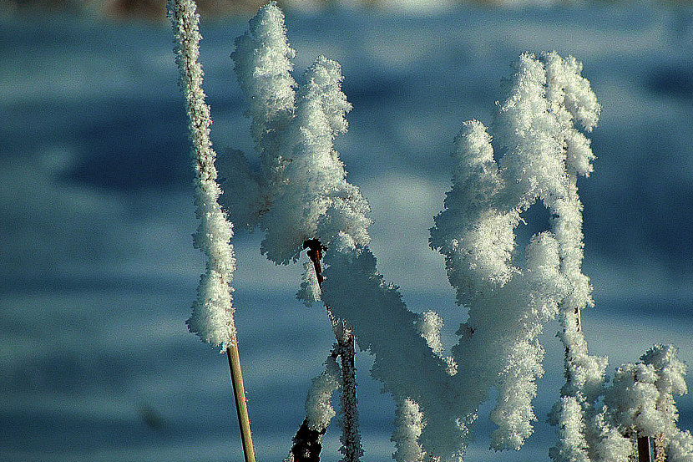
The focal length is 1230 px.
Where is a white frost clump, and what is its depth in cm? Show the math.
Pixel: (290, 147)
Endpoints: (270, 5), (312, 294)
Apparent span = √((312 − 270)² + (294 − 5)²) = 292 px
Actual span ≈ 8.5 cm
Distance = focal length × actual span / apparent span = 1230 × 8.5 / 292 = 35.8 cm
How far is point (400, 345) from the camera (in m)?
0.35
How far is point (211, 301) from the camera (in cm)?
34.1
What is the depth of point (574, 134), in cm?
37.4
